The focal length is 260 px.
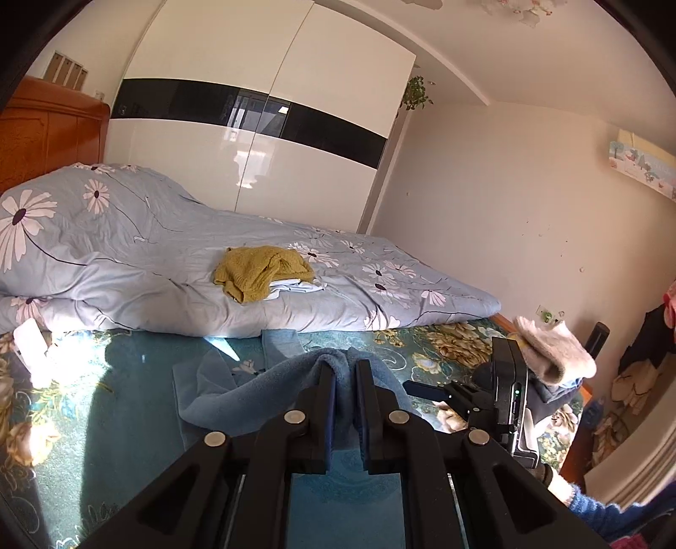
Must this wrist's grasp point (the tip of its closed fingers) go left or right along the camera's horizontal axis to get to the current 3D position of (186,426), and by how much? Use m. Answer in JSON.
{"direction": "left", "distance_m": 0.230}

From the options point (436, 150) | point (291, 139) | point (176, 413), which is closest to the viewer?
point (176, 413)

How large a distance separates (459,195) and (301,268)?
2.473 m

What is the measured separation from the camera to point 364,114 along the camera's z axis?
163.3cm

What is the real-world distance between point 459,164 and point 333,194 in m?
1.643

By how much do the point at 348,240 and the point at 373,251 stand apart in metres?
0.167

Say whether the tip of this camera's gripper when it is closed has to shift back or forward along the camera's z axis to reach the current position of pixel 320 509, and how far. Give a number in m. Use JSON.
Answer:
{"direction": "forward", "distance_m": 0.119}

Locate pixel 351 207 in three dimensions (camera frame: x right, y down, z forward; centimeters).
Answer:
(7.5, -71.9, 201.2)

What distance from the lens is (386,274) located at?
113.6 cm

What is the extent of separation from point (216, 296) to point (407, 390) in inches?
17.40

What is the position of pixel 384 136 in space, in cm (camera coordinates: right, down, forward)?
(34.7, -130.7, 180.7)

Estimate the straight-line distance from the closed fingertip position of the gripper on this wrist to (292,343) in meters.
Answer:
0.450

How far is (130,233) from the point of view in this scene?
2.088 ft

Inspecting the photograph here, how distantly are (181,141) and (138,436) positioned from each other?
1.653 metres

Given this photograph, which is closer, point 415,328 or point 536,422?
point 536,422

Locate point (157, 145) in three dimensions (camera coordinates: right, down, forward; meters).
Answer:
(-1.142, -0.938, 1.102)

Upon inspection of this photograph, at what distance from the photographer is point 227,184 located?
1.479 m

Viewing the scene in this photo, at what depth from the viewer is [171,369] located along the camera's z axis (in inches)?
14.87

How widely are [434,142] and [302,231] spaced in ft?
8.150

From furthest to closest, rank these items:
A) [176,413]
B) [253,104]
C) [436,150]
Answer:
[436,150], [253,104], [176,413]

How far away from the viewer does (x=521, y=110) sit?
5.401 feet

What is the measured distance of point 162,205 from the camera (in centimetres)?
90.5

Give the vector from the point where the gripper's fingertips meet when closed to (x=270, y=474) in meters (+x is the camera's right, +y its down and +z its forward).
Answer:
(-0.017, 0.008, -0.080)

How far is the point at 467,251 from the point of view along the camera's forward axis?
243.1 cm

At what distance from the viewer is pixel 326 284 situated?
0.778 m

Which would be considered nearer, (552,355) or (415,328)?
(552,355)

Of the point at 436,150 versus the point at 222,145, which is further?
the point at 436,150
